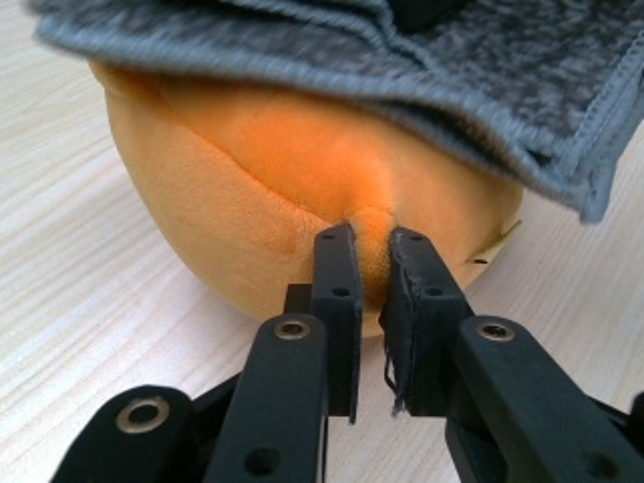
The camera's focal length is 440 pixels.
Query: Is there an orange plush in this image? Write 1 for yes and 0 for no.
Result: 1
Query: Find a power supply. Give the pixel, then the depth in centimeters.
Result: Not in the image
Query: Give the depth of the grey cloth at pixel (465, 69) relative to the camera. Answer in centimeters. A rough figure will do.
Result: 11 cm
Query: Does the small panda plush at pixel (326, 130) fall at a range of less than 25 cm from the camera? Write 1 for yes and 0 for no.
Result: Not in this picture
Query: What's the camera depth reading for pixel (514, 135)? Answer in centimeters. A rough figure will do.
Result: 10 cm
